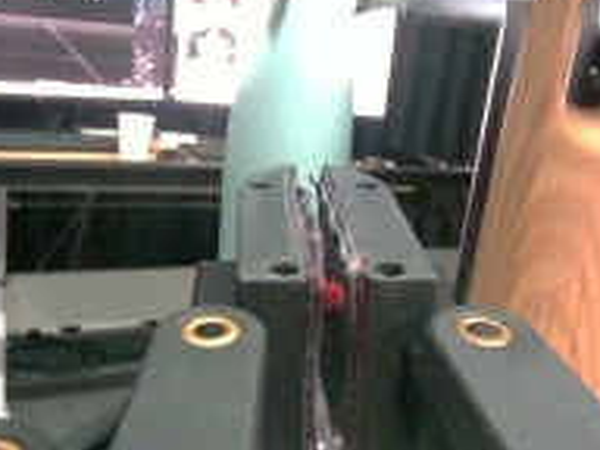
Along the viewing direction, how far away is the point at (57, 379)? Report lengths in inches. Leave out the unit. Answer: 74.6
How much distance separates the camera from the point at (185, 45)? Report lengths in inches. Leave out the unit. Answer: 63.2
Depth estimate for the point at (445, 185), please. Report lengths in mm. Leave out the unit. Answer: 1452
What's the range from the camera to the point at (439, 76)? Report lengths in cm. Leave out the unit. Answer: 244.3
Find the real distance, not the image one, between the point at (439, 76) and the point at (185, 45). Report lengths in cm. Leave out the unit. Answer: 113.8
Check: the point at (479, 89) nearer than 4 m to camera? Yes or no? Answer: Yes.
